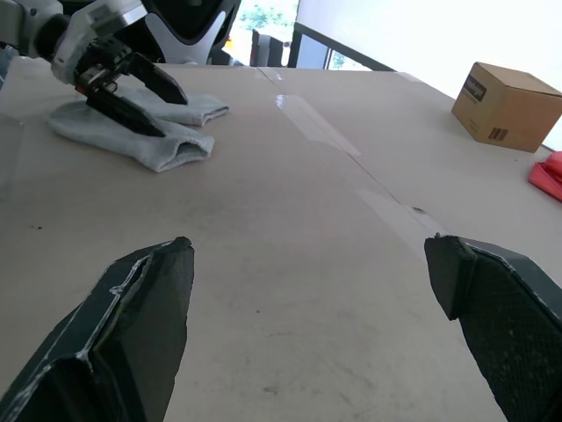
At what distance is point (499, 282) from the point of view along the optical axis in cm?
7.2

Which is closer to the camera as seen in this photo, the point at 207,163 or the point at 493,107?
the point at 207,163

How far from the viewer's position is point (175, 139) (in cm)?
35.9

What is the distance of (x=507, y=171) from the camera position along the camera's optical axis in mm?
471

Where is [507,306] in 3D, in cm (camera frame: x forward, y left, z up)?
(7.0, -4.7, -2.0)

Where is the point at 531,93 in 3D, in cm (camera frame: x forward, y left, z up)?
(51.1, -38.1, 17.6)

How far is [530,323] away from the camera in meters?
0.064

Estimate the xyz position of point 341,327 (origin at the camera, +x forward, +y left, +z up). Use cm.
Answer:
(22.4, -4.0, -7.7)

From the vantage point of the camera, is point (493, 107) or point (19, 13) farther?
point (493, 107)

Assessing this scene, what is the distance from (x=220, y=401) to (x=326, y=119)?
43.1 cm

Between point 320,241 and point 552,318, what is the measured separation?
0.759 feet

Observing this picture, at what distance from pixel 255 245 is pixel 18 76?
1.494ft

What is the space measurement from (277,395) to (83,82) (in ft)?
1.050

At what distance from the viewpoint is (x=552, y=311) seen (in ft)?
0.197

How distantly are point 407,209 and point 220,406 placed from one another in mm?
261

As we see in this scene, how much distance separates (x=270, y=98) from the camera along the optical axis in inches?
22.04

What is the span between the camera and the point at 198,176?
0.342 m

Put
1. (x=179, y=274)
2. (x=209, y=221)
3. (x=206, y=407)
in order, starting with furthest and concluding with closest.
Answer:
(x=209, y=221) → (x=206, y=407) → (x=179, y=274)

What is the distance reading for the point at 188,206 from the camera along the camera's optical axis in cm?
30.2

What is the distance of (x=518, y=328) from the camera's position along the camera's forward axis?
0.067 metres

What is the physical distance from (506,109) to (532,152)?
8.9 cm

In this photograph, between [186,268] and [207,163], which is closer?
[186,268]

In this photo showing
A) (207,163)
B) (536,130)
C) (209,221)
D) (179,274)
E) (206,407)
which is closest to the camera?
(179,274)
